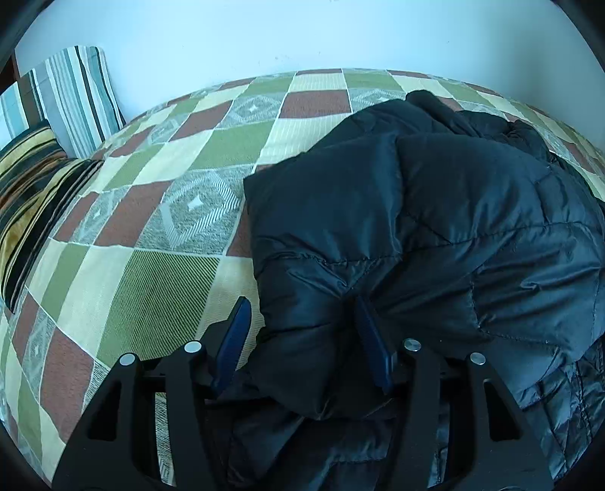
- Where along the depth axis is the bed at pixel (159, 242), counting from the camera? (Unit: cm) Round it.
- 18 centimeters
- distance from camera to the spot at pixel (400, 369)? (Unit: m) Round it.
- 0.07 meters
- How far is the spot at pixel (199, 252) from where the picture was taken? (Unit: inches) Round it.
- 6 inches
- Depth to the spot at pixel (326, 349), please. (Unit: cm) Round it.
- 10 centimeters
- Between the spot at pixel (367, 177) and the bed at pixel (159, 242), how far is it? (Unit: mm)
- 174 millimeters
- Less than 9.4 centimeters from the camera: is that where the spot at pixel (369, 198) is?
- no
